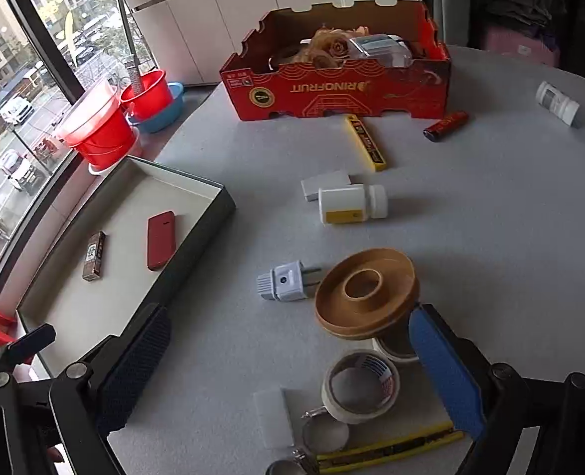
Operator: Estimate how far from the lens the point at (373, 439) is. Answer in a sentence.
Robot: Looking through the camera, the point at (373, 439) is about 19.2 centimeters away.
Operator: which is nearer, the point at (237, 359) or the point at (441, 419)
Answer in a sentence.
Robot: When the point at (237, 359) and the point at (441, 419) are compared by distance to the camera, the closer is the point at (441, 419).
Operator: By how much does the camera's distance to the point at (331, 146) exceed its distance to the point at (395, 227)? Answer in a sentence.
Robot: The point at (331, 146) is farther from the camera than the point at (395, 227) by 7.5 centimeters.
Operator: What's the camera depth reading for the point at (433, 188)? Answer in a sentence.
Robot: Seen from the camera, the point at (433, 188) lies at a depth of 29.5 centimeters.
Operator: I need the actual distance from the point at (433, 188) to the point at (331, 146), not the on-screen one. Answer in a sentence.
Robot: The point at (331, 146) lies at a distance from the point at (433, 188) of about 13.3 centimeters.
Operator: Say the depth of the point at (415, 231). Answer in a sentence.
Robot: The distance from the camera to the point at (415, 231) is 27.5 centimeters.
